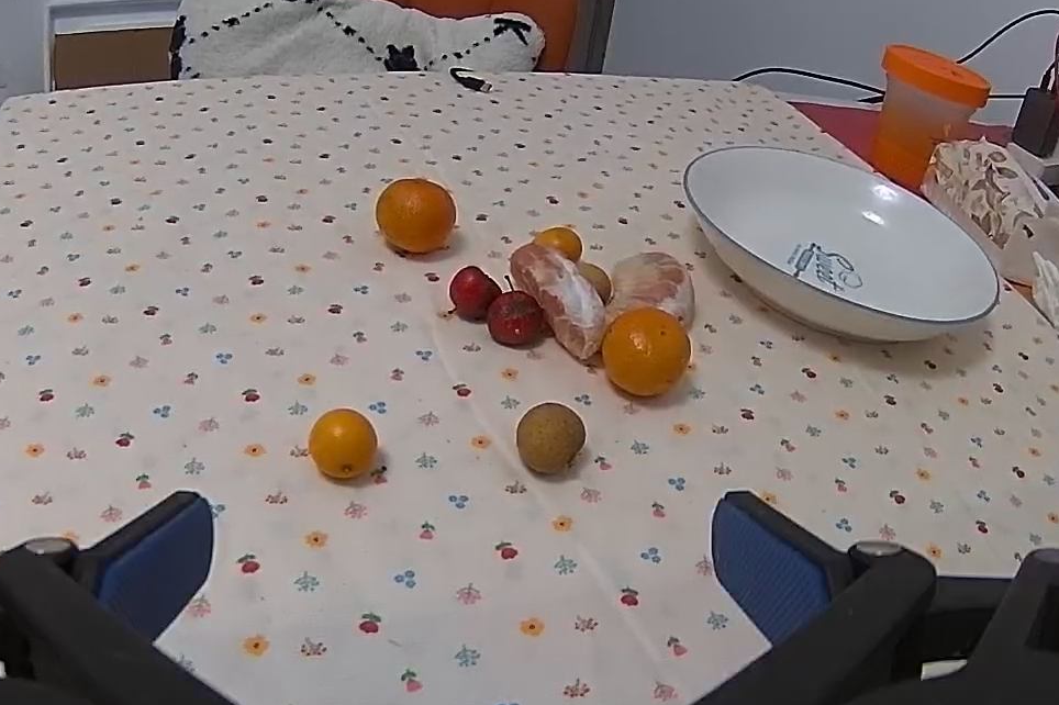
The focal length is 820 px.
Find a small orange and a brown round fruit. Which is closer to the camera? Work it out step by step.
Small orange: at (648, 349), depth ≈ 34.2 cm
Brown round fruit: at (550, 434), depth ≈ 30.3 cm
Compare the depths: 30.3 < 34.2
Answer: brown round fruit
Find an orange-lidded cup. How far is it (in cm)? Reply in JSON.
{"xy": [935, 97], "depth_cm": 58.6}
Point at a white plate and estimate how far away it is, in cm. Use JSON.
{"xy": [844, 250], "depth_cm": 49.0}
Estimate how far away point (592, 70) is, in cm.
207.3
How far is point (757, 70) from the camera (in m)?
1.48
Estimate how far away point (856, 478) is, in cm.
32.4
